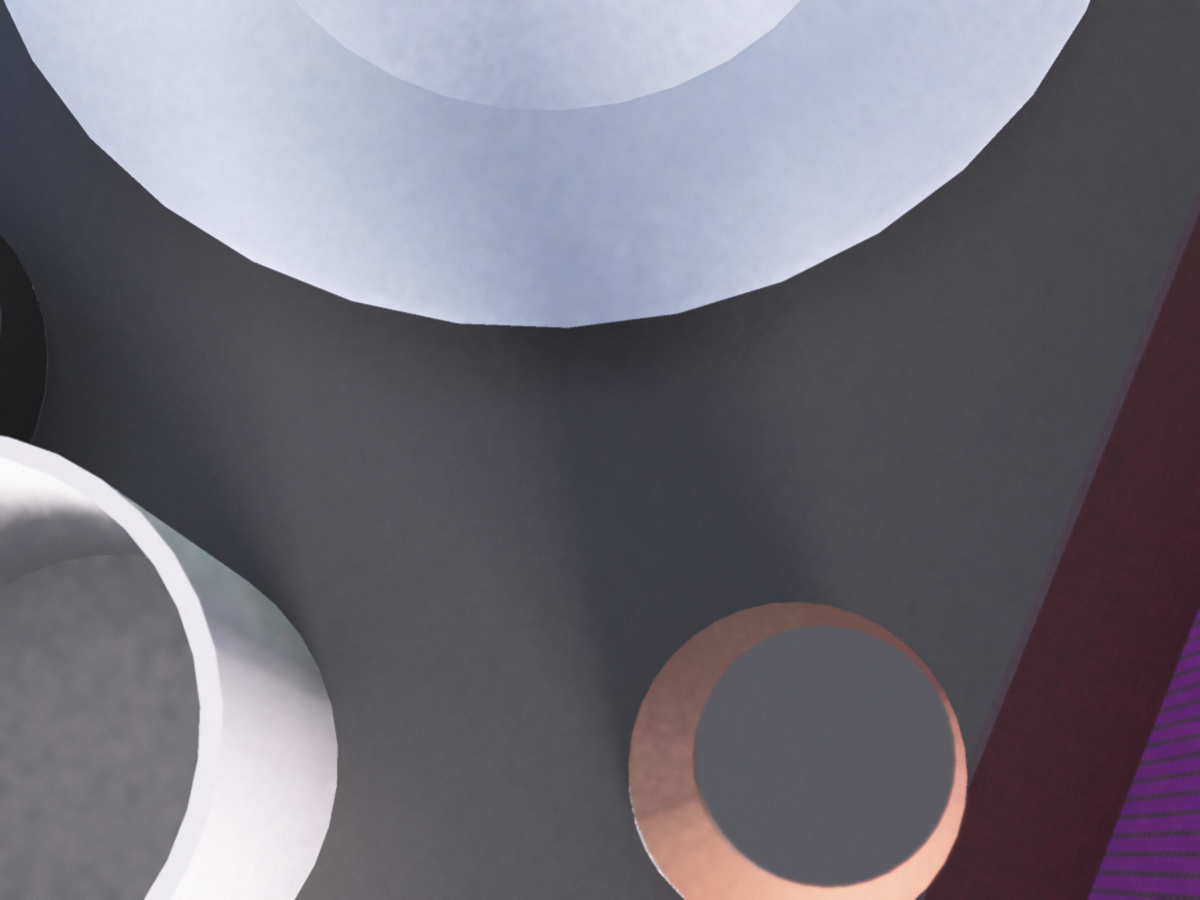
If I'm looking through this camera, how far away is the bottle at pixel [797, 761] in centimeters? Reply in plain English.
The camera is 20.5 cm from the bottle at pixel [797, 761].
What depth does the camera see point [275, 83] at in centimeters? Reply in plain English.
It's 34.9 cm away.
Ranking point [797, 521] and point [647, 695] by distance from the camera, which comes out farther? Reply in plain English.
I'd go with point [797, 521].
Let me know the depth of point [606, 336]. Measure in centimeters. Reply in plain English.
It's 34.6 cm away.
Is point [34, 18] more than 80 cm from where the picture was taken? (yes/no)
No.
